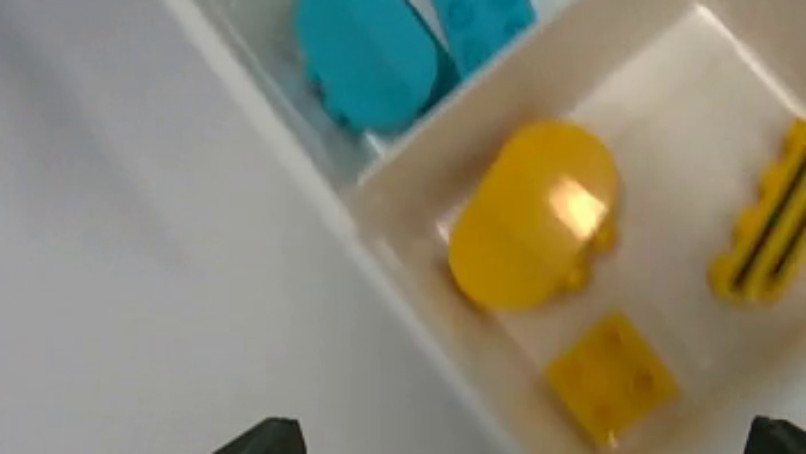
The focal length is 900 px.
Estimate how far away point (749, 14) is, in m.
0.285
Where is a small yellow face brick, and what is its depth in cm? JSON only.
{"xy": [610, 381], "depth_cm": 28.7}
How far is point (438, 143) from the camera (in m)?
0.270
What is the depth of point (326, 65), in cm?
30.2
